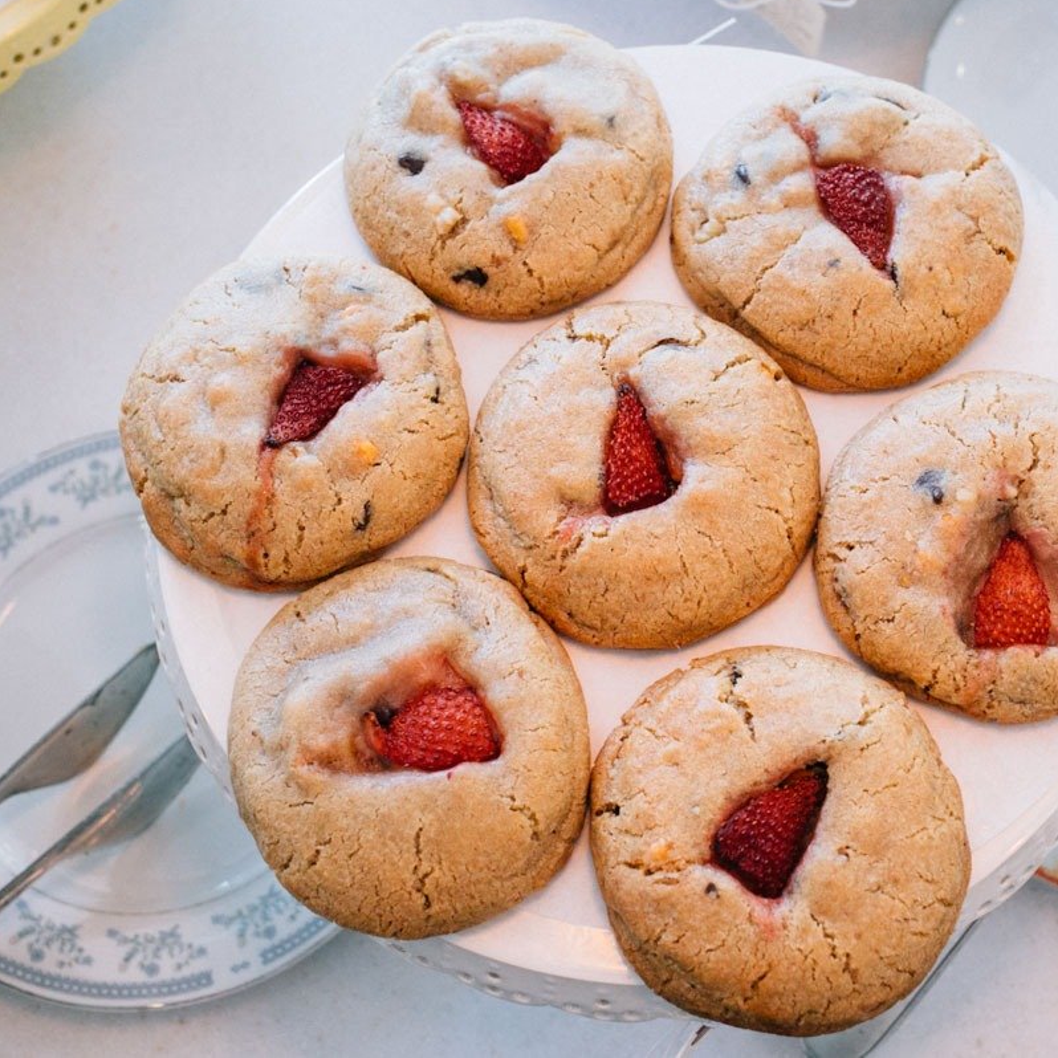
[request] Does a 22 centimetres opening suffice to grasp the strawberry cookie at [777, 839] across its width? Write 1 for yes and 0 for no.
[reply] 1
[request] I'm trying to tell which is farther from the camera, the white ceramic cake plate at [983, 760] or the decorative floral plate at [4, 691].
[reply] The decorative floral plate.
[request] Depth reading at the strawberry cookie at [777, 839]? A rough figure will do. Spell it out.
[reply] Fifty-three centimetres.
